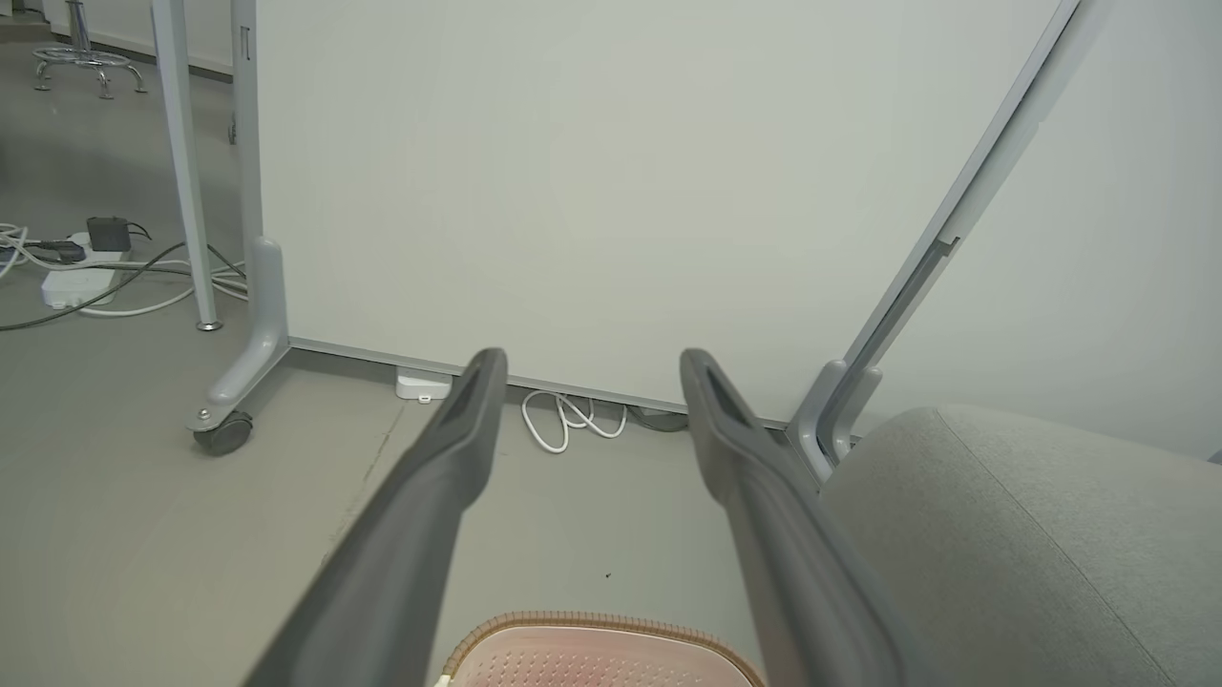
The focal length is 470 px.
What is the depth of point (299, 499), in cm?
59.1
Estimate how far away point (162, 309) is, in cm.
80.8
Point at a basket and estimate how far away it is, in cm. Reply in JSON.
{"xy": [592, 623], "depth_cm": 41.2}
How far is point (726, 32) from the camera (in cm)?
56.0
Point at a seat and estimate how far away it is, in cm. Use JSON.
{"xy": [1031, 534], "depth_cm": 41.5}
